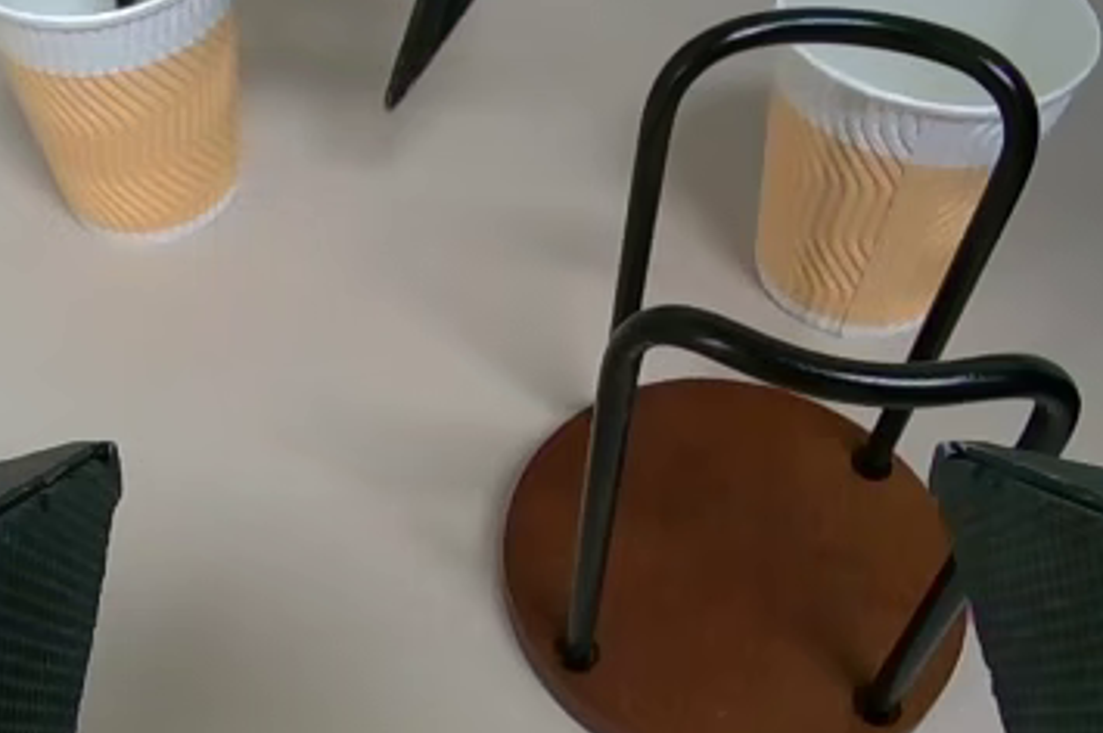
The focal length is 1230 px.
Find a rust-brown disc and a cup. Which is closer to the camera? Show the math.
Rust-brown disc: pixel (768, 576), depth ≈ 28.0 cm
Cup: pixel (125, 91), depth ≈ 31.6 cm
Compare the depths: 28.0 < 31.6
Closer: rust-brown disc
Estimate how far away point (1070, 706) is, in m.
0.084
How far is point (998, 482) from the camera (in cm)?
9.5
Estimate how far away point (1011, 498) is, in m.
0.093
